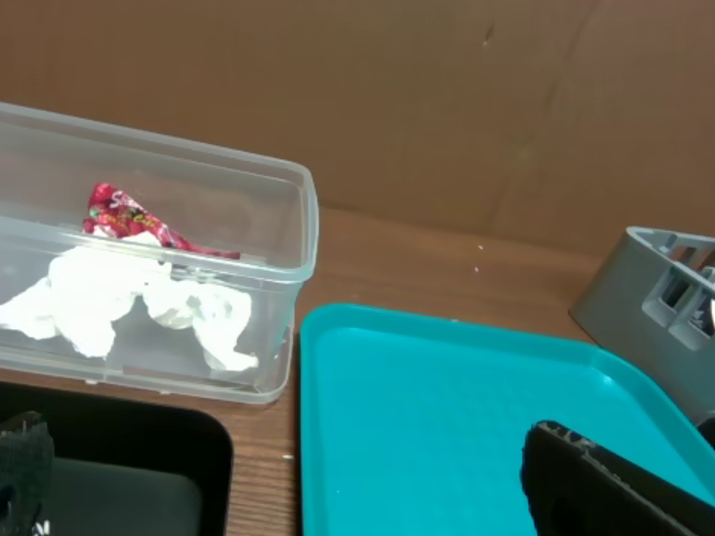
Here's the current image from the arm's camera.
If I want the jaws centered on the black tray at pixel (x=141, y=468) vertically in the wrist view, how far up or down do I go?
The up/down offset of the black tray from the tool axis, in the end effector's frame, is 13.9cm down.

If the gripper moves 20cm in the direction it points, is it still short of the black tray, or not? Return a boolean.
false

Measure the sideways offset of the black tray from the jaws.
Lining my fingers up with the black tray takes a sideways move of 7.8cm to the left.

